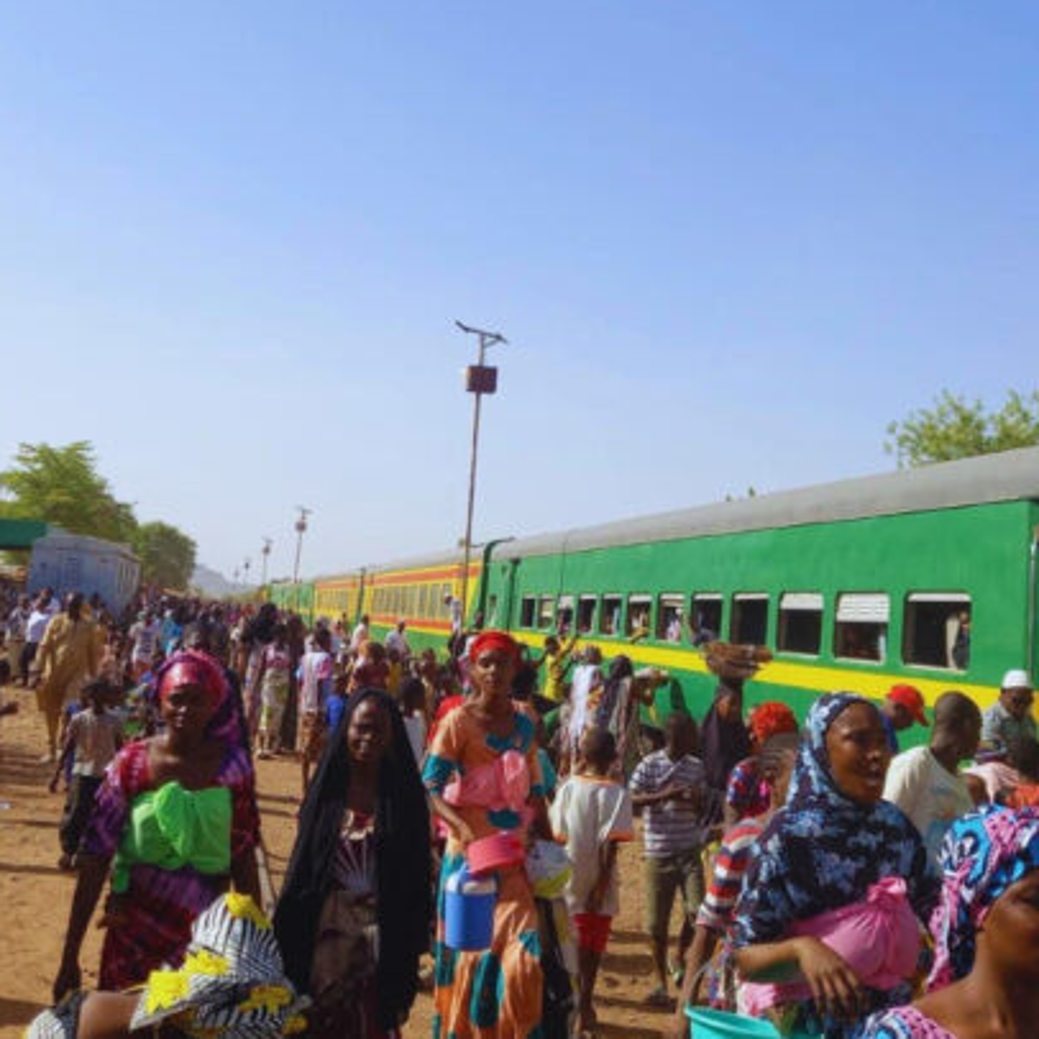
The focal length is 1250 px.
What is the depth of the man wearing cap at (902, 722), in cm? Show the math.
Endpoints: (897, 683), (915, 744)
Actual size ≈ 36.0 cm
Size in pixels = sqrt((915 - 897)^2 + (744 - 683)^2) = 64 px
Distance = focal length * actual size / size in pixels = 1250 * 36.0 / 64 = 703.1 cm
